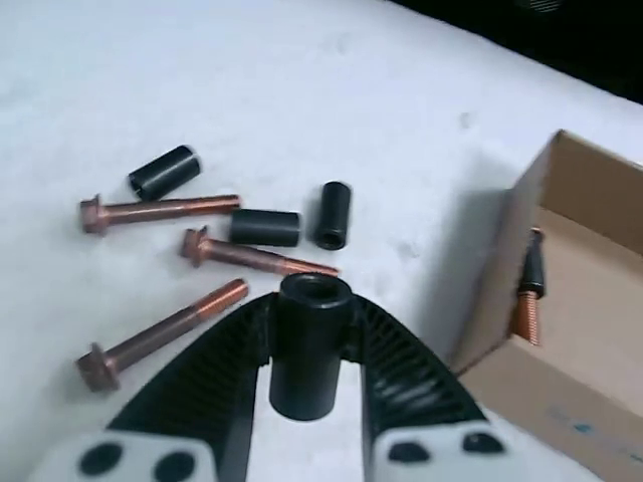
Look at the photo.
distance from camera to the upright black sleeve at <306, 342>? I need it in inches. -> Maybe 4.8 inches.
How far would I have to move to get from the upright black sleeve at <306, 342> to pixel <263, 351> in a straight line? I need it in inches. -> It's about 0.5 inches.
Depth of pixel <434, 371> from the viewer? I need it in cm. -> It's about 9.8 centimetres away.
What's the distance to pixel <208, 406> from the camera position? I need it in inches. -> I'd say 3.4 inches.
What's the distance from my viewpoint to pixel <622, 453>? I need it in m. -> Close to 0.173 metres.
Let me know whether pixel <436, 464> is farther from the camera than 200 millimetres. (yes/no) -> no
